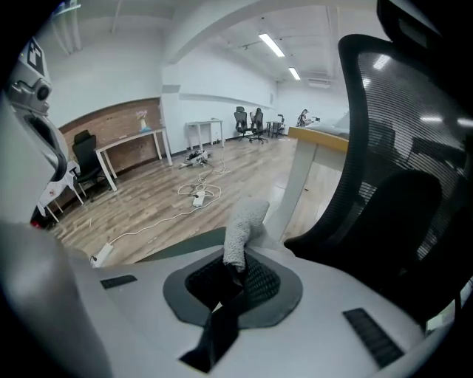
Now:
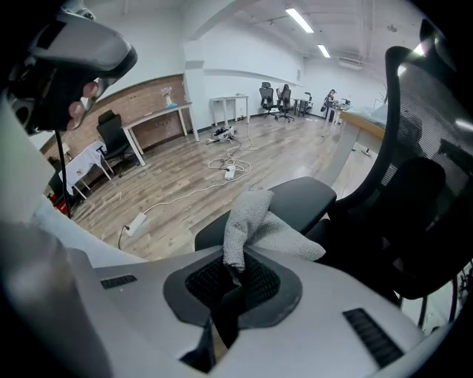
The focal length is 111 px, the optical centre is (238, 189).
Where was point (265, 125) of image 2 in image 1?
[240, 148]
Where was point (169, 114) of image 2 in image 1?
[144, 138]
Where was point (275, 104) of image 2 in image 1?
[249, 127]
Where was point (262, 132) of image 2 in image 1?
[236, 155]
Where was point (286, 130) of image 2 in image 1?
[259, 151]
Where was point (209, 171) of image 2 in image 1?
[178, 198]
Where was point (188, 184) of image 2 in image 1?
[155, 212]
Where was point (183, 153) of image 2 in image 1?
[155, 179]
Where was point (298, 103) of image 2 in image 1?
[271, 125]
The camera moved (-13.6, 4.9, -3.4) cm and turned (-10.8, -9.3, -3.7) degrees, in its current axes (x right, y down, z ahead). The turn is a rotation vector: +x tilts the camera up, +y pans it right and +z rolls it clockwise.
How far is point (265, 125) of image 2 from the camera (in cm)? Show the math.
Same point in image 1: (240, 148)
Lens distortion: too large to triangulate
Depth by eye ~ 266.4 cm
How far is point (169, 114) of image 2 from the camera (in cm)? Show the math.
Same point in image 1: (144, 138)
Lens distortion: too large to triangulate
Depth by eye ~ 196.1 cm
